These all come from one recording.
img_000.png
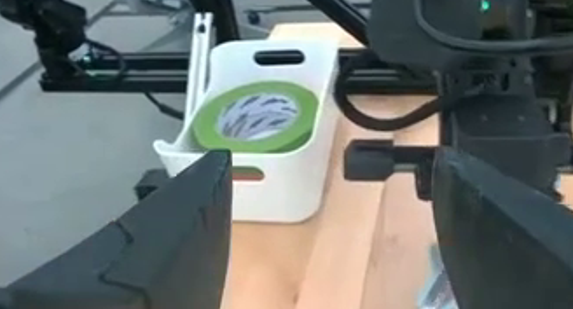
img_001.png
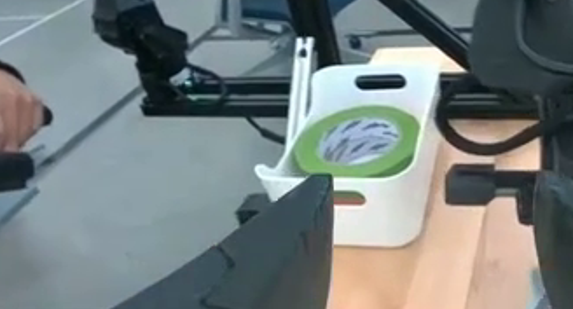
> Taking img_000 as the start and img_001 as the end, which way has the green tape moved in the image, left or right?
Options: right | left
right
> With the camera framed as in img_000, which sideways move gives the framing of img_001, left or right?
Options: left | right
left
